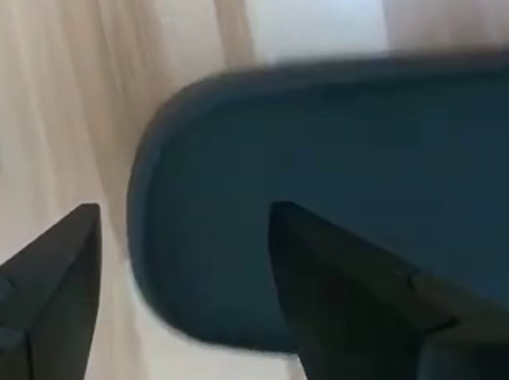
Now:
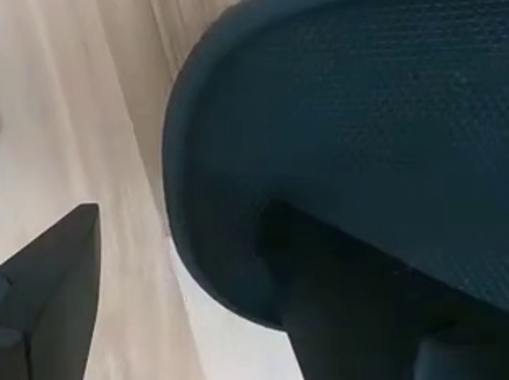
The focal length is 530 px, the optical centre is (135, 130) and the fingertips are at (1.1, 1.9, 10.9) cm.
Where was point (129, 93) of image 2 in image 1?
[98, 149]
